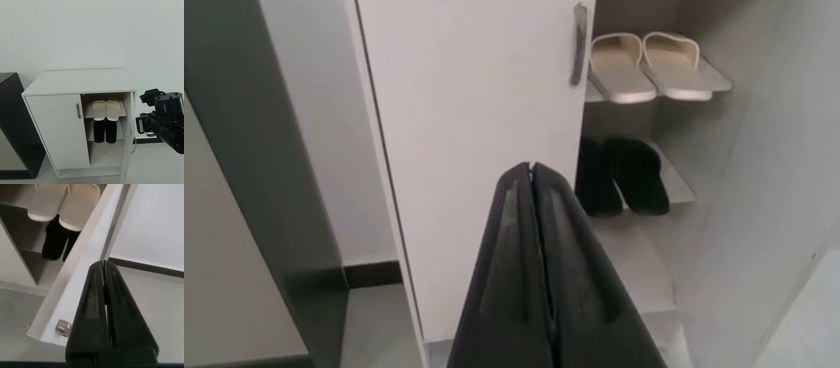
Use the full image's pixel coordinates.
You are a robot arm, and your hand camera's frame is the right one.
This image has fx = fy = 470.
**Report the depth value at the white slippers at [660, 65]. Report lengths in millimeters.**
About 645 millimeters

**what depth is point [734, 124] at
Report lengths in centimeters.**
About 65.9 centimeters

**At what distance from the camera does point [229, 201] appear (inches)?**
About 21.6 inches

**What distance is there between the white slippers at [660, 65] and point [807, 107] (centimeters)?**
About 18.5 centimeters

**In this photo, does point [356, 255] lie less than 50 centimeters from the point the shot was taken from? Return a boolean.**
False

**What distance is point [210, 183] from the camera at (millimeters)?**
About 531 millimeters

